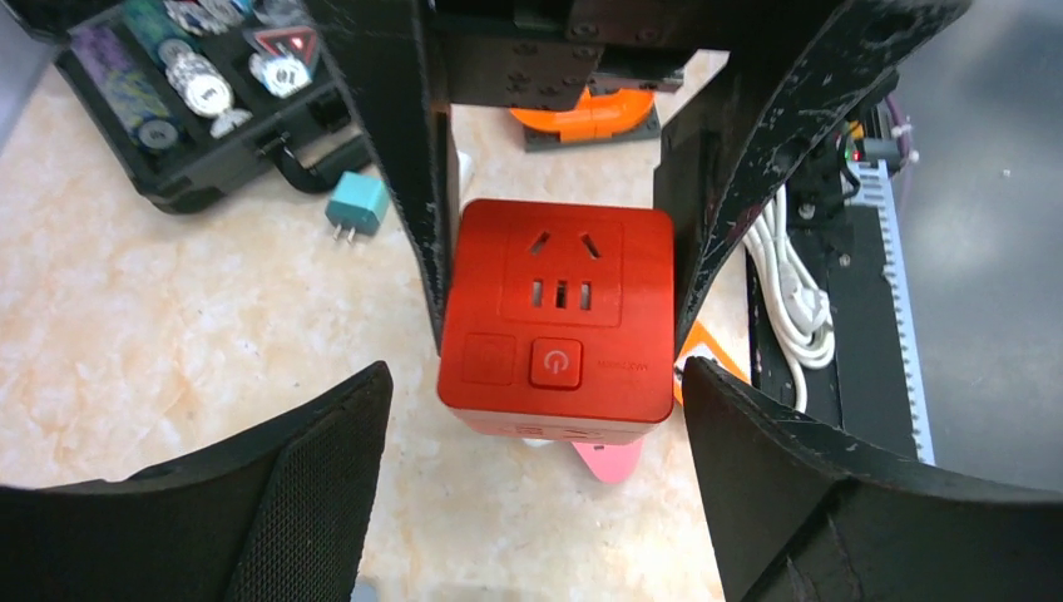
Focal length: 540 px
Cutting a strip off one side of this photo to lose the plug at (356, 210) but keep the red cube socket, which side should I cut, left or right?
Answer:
left
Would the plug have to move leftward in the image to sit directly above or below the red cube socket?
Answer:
no
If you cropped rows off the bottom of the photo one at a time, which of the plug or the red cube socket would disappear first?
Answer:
the red cube socket
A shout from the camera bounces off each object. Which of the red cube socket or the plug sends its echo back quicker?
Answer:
the red cube socket
